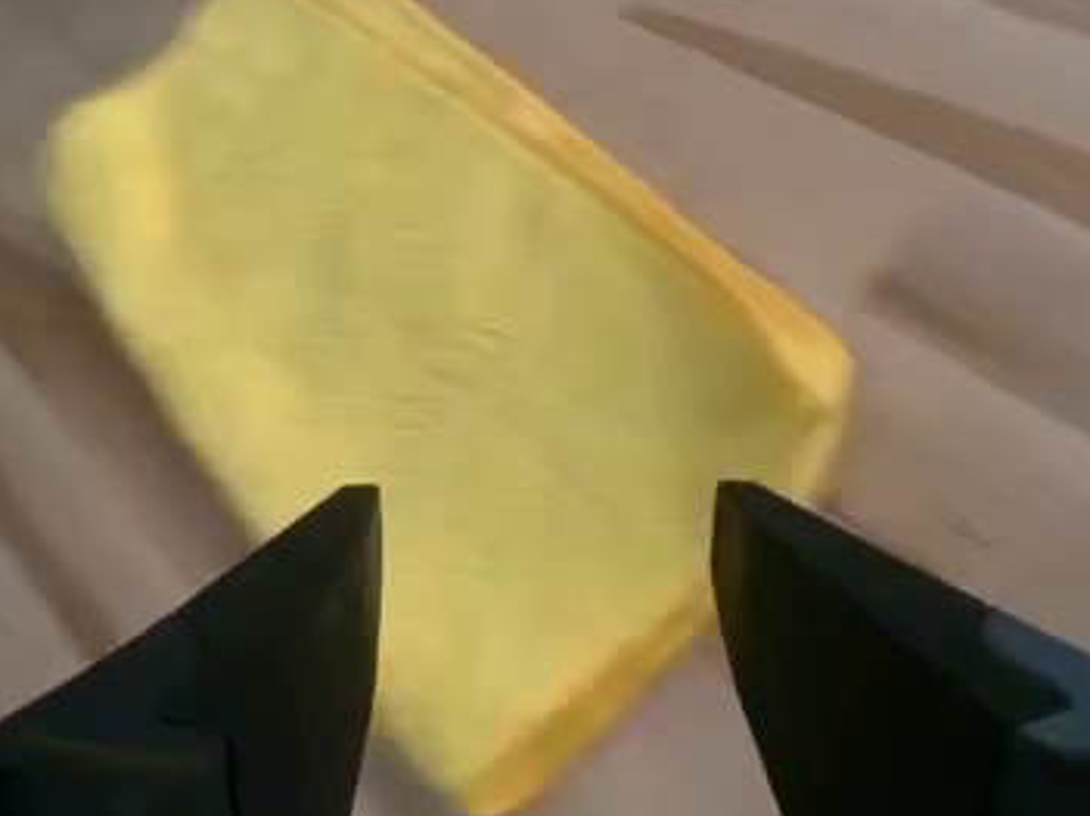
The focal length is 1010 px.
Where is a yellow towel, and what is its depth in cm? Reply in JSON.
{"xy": [426, 314], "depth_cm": 30.7}
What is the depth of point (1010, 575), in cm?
21.7
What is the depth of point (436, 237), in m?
0.315
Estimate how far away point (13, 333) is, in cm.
39.3
